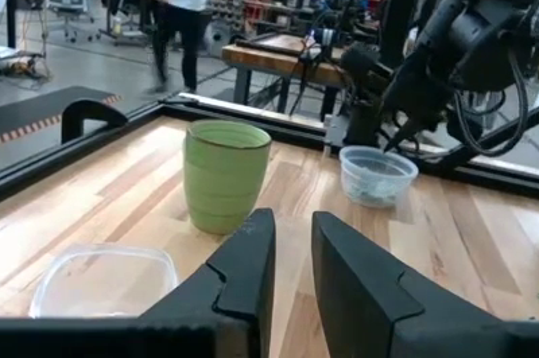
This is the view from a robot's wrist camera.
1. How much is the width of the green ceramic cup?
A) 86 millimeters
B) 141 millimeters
A
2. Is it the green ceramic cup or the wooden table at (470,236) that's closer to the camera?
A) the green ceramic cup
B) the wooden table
A
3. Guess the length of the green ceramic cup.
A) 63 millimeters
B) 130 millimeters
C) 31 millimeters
B
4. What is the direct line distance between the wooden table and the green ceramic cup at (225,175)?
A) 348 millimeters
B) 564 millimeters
A
